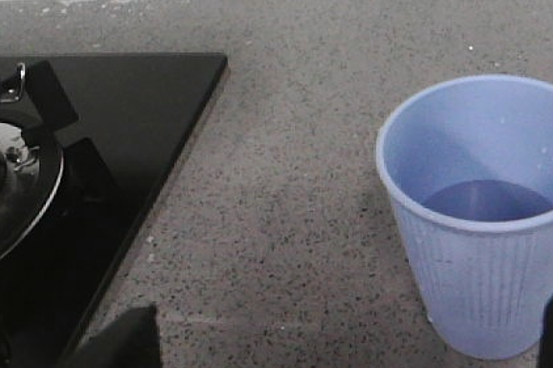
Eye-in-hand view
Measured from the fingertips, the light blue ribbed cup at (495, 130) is 17.0 centimeters away.
